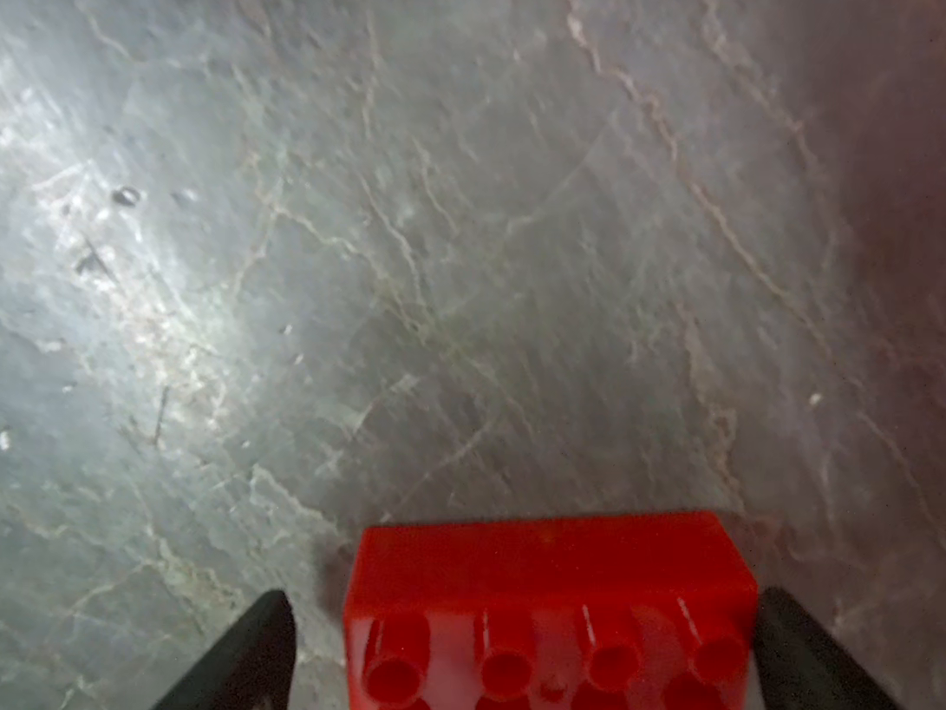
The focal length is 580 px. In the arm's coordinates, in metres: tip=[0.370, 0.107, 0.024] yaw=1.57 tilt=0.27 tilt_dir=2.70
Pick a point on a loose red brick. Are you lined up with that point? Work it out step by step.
Loose red brick: at (549, 643)
Going straight down, the gripper lands at: (527, 629)
Gap right in the image ~ 0.003 m
Gap up in the image ~ 0.002 m
Image right, in the arm's axes = (cos(yaw), sin(yaw)) = (cos(1.57), sin(1.57)) = (0.001, 1.000)
Image up, in the arm's axes = (-sin(yaw), cos(yaw)) = (-1.000, 0.001)
Move = gap right * image right + gap up * image up = 0.003 * (0.001, 1.000) + 0.002 * (-1.000, 0.001) = (-0.002, 0.003) m
Target = tip + move = (0.370, 0.107) + (-0.002, 0.003) = (0.368, 0.110) m
Distance to move = sqrt((-0.002)**2 + 0.003**2) = 0.004 m
Lined up (within 0.02 m)? 0.004 < 0.02, so yes
